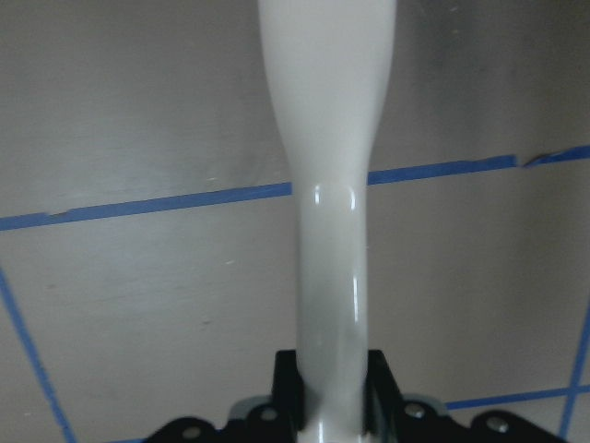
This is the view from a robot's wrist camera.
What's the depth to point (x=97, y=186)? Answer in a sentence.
It's about 31 cm away.
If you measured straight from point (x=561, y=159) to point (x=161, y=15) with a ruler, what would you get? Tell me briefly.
Straight line: 29 cm.
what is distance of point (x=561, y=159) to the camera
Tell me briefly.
Around 31 cm.
